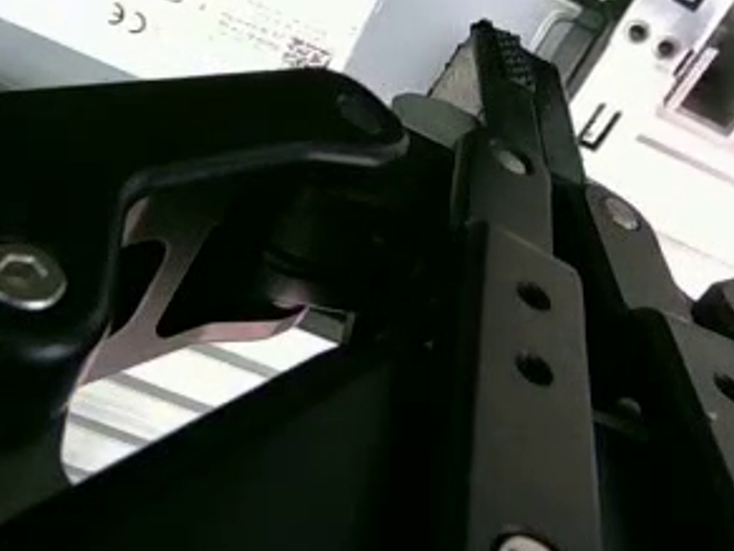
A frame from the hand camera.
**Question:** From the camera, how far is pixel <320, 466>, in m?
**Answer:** Looks like 0.080 m.

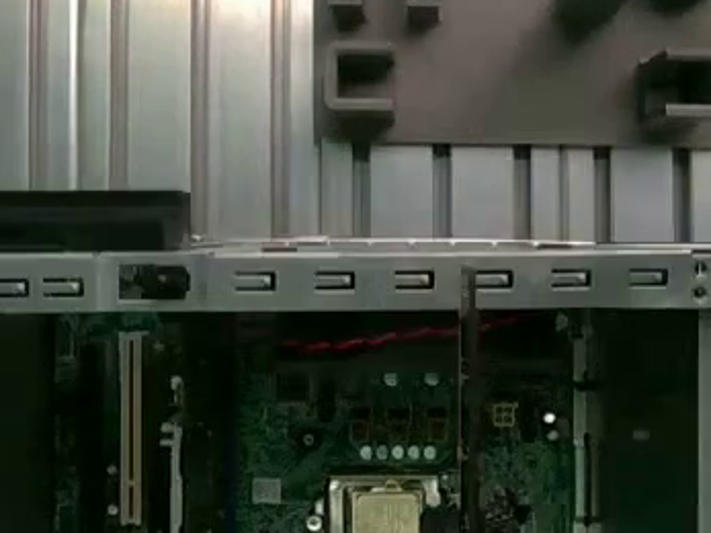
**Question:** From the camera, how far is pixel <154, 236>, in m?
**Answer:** Looks like 0.251 m.

